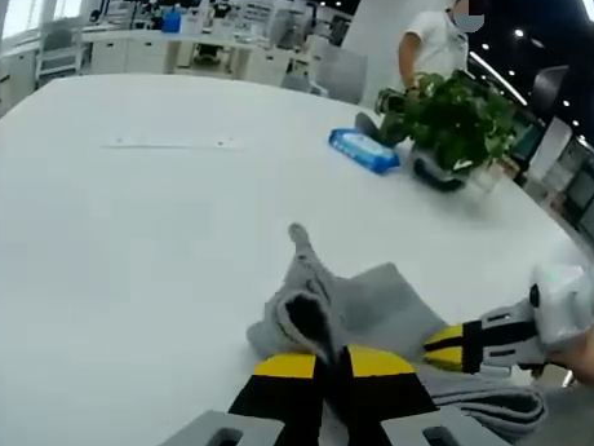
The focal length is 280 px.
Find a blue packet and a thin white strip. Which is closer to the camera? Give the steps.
Blue packet: pixel (364, 150), depth ≈ 61.6 cm
Thin white strip: pixel (174, 141), depth ≈ 42.8 cm
Comparison: 42.8 < 61.6
Answer: thin white strip
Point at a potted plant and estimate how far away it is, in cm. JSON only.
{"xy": [459, 124], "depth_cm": 56.7}
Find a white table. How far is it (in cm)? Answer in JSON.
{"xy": [97, 254], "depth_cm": 21.6}
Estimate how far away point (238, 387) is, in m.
0.19
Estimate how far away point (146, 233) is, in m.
0.27
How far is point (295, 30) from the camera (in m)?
2.80
